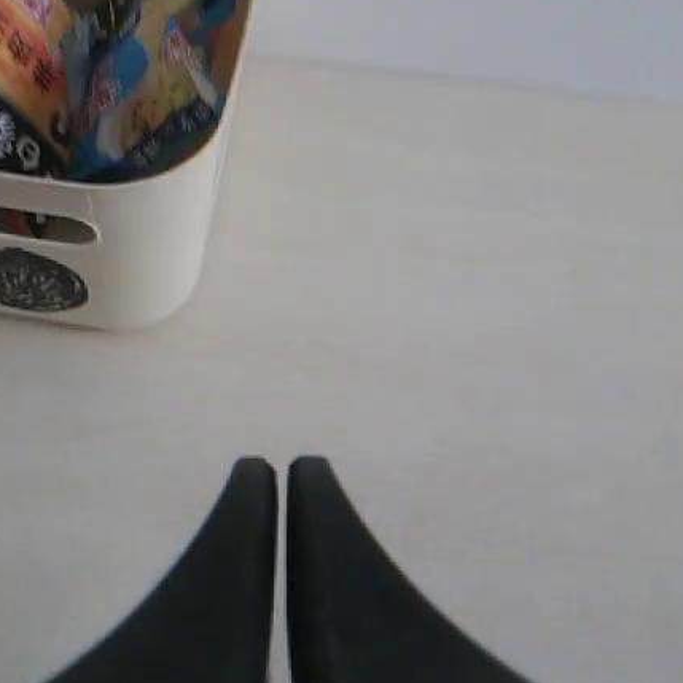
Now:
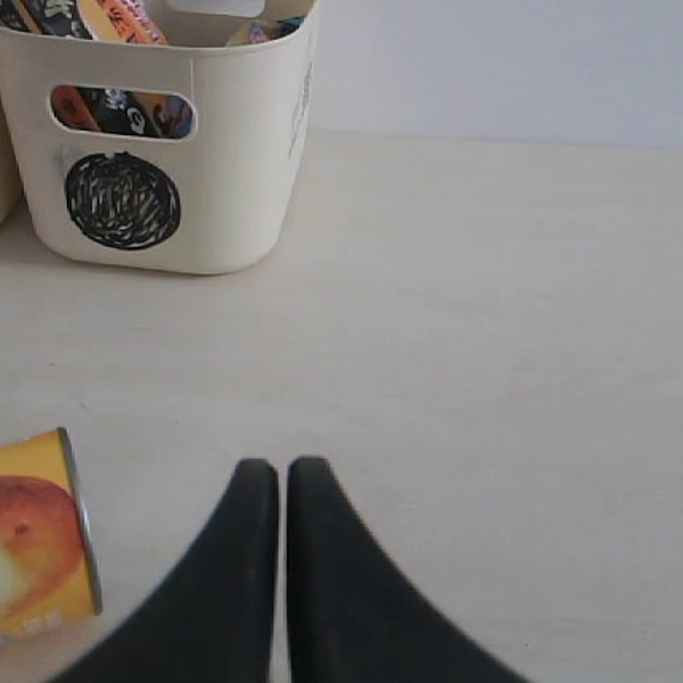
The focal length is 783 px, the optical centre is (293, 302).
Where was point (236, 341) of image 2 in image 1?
[151, 430]
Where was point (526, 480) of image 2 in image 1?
hidden
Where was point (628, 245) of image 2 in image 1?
[564, 274]
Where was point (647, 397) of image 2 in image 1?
[546, 505]
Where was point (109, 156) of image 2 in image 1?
out of view
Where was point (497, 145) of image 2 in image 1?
[451, 93]
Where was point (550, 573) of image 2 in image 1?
out of view
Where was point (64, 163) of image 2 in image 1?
out of view
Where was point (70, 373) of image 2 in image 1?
out of view
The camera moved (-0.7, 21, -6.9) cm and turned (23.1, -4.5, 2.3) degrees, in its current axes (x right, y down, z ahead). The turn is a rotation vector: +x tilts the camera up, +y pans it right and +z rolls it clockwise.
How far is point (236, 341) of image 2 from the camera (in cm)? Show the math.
In image 1: (151, 430)
Lens distortion: small
Corrected for the turn = (151, 430) rotated by (-23.1, 4.5, -2.3) degrees = (209, 800)
Parallax in y = 800 − 341 = 459 px
Pixels from centre = 800 − 302 = 498 px
Depth = (focal length × move down − pixels from centre × move ahead) ÷ parallax = (783 × 21 − 498 × (-6.9)) ÷ 459 = (16443 − (-3436.2)) ÷ 459 = 19879.2 ÷ 459 = 43.3 cm
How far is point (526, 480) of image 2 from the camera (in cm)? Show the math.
In image 1: hidden, so can't triangulate
Depth ≈ 35.7 cm
